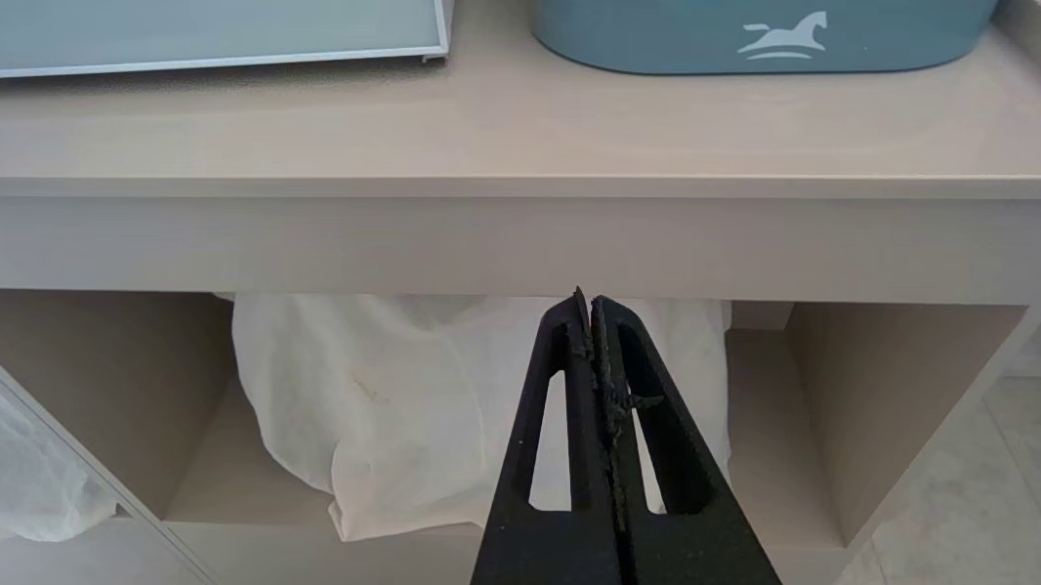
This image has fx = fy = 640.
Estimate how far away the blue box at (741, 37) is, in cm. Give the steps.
Physical size ≈ 29.9 cm
Opposite edges: (538, 37), (978, 37)
Size in the image = 978 − 538 = 440 px
Depth = focal length × physical size / size in the image = 640 × 29.9 / 440 = 43.5 cm
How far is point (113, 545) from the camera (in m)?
0.820
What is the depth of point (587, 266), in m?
0.410
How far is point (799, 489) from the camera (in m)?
0.761
